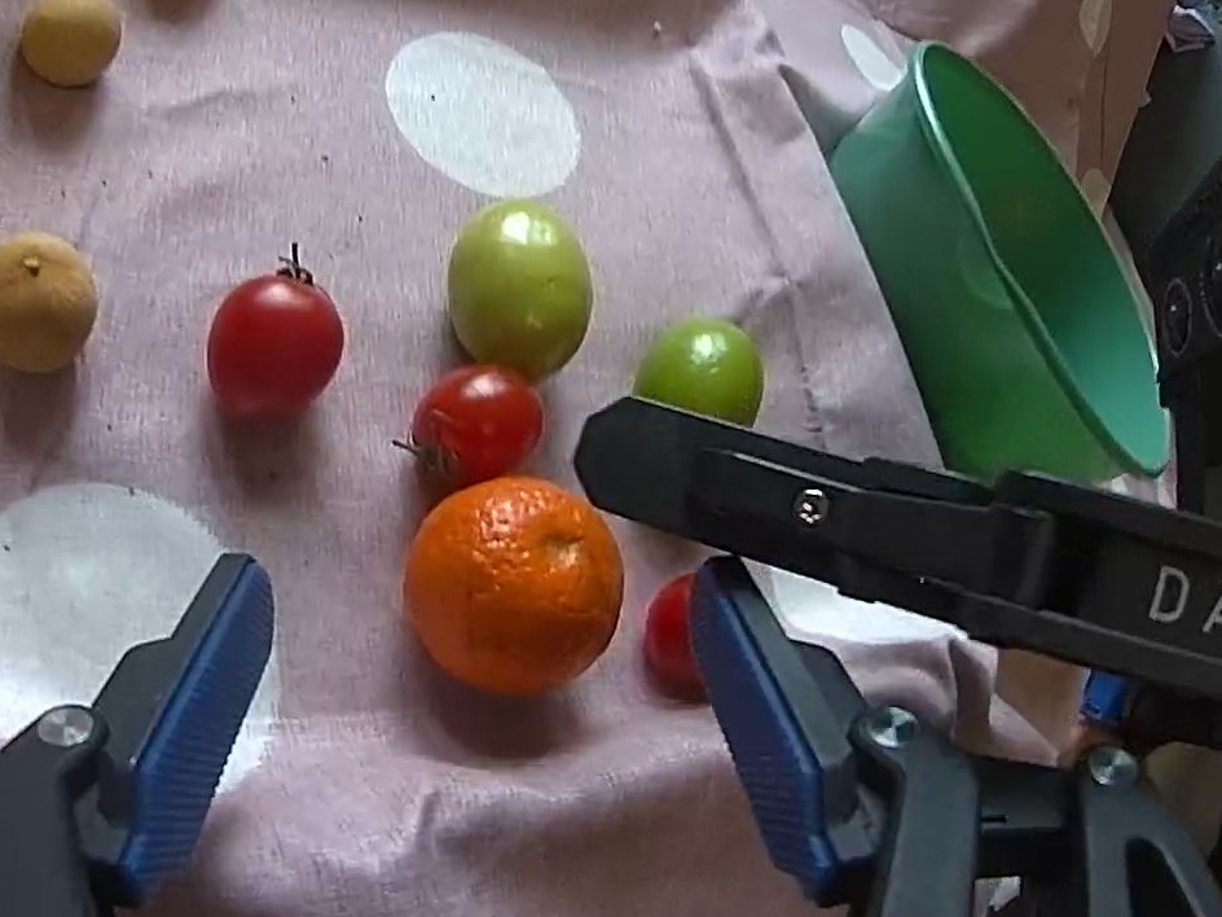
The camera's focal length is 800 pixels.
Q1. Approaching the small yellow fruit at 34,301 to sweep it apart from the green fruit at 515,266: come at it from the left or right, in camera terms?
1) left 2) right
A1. 2)

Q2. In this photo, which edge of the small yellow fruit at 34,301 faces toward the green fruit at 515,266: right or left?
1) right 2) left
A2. 1)

